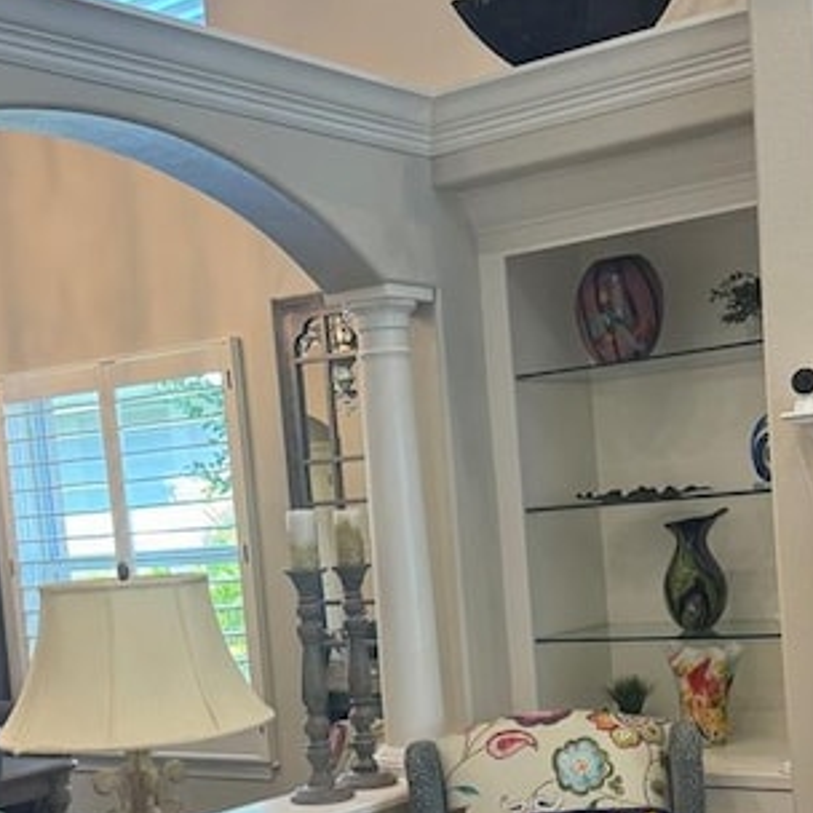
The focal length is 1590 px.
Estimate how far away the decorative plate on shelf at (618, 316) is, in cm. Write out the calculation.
Edge pixels: (618, 254), (618, 365)
Physical size ≈ 31.1 cm
Apparent size = 365 - 254 = 111 px
Depth = focal length · physical size / apparent size = 1590 · 31.1 / 111 = 445.5 cm
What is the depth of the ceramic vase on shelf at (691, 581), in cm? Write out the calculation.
Edge pixels: (696, 513), (695, 638)
Physical size ≈ 34.6 cm
Apparent size = √((696 - 695)² + (638 - 513)²) = 125 px
Depth = focal length · physical size / apparent size = 1590 · 34.6 / 125 = 440.1 cm
